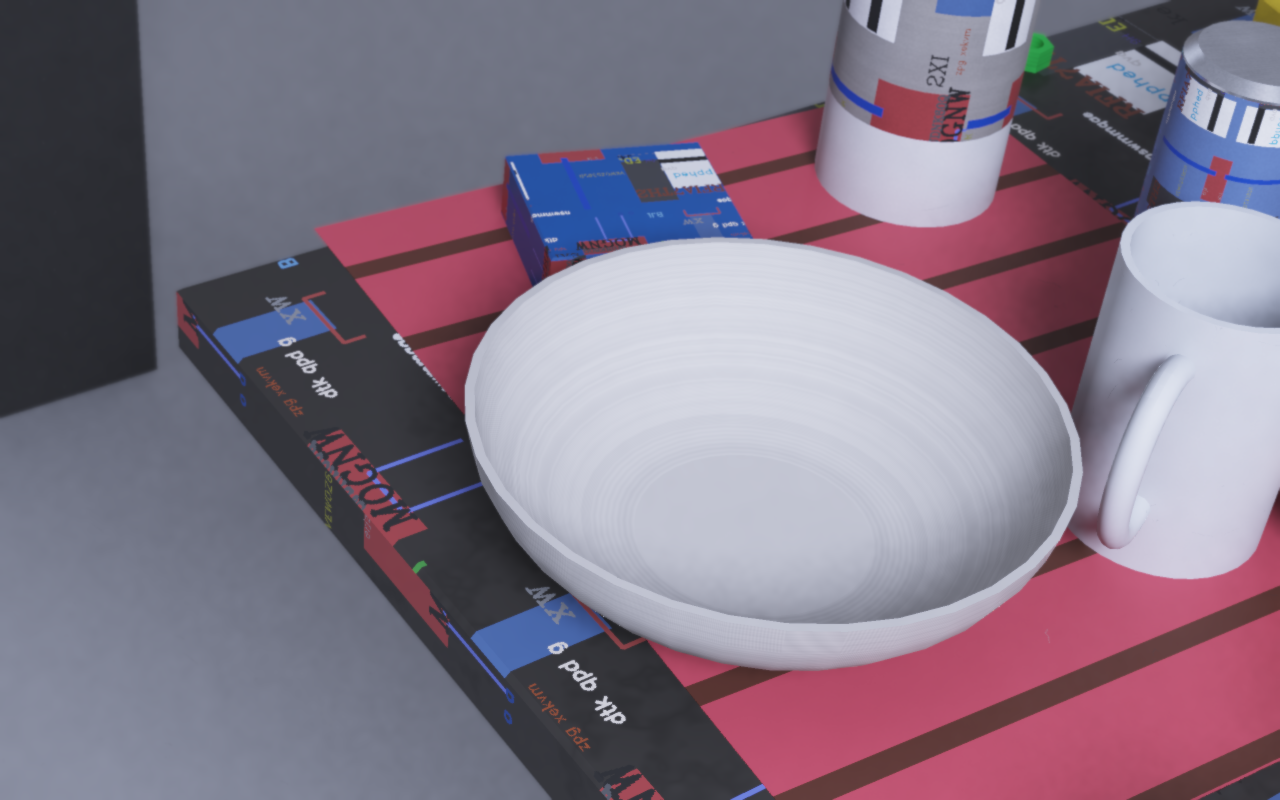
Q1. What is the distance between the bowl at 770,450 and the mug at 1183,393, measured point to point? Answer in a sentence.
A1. The distance of the bowl at 770,450 from the mug at 1183,393 is about 143 millimetres.

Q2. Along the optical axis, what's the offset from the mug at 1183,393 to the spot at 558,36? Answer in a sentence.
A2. Measured from the camera, the spot at 558,36 sits behind the mug at 1183,393 by 2088 millimetres.

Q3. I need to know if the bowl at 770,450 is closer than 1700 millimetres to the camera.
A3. Yes

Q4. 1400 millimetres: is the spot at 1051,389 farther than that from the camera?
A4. No

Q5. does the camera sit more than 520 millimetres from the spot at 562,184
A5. Yes

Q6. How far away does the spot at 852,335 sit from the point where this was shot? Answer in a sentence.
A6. The distance between the lens and the spot at 852,335 is 742 millimetres.

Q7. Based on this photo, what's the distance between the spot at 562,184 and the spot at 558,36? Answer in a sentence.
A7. The spot at 562,184 and the spot at 558,36 sit about 1983 millimetres from each other.

